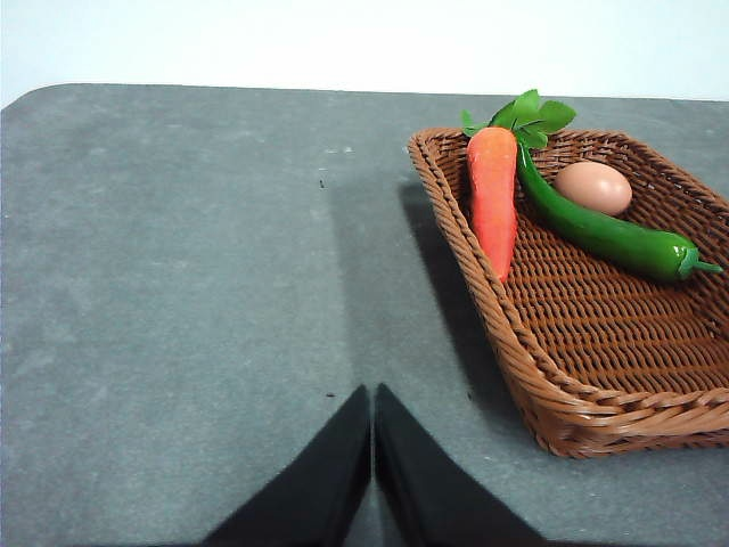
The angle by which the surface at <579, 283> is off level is 1°.
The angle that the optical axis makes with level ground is 36°.
